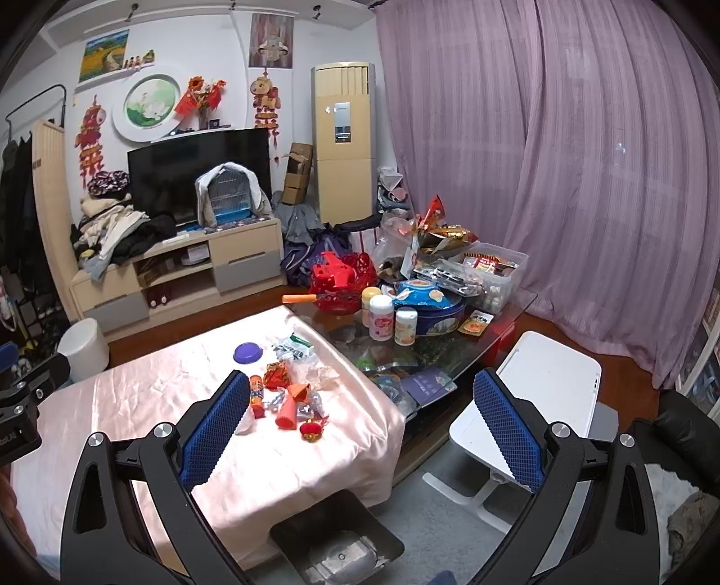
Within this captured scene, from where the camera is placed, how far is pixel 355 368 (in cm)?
55.8

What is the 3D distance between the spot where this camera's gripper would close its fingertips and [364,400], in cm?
39.7

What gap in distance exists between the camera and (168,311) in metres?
1.46

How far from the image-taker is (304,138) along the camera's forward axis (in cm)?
209.3

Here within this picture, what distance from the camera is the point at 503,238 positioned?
1.61 meters

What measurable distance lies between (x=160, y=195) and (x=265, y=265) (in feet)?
3.08

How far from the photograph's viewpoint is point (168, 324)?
1.45 m

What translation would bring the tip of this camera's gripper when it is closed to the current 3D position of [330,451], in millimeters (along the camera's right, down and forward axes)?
(-49, 219, 274)

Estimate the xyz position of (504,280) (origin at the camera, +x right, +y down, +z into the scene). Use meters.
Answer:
(0.416, -0.045, 0.717)

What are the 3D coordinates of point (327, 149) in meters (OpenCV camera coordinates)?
(-0.243, -1.113, 1.889)

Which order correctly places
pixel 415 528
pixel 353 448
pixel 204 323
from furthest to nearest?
1. pixel 204 323
2. pixel 415 528
3. pixel 353 448

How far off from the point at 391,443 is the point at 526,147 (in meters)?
1.61

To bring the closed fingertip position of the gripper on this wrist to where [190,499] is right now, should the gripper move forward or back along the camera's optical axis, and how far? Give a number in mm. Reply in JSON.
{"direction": "back", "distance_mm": 84}

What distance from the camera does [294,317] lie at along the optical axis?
29.59 inches

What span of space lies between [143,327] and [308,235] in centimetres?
130.0

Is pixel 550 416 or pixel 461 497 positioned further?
pixel 461 497

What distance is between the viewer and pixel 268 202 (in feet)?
5.75

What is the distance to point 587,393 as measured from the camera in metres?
0.58

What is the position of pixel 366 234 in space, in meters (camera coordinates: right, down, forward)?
(0.048, -0.435, 1.946)

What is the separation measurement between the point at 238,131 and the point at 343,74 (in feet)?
2.94

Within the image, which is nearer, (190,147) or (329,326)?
(329,326)

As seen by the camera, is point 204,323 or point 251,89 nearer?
point 204,323

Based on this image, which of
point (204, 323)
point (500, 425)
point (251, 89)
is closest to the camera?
point (500, 425)

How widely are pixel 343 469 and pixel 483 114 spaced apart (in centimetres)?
193.7

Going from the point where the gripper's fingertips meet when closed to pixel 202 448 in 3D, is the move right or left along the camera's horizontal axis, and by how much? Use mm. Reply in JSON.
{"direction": "left", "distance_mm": 52}

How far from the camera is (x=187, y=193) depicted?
5.153 ft

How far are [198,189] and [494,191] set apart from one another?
1.89 meters
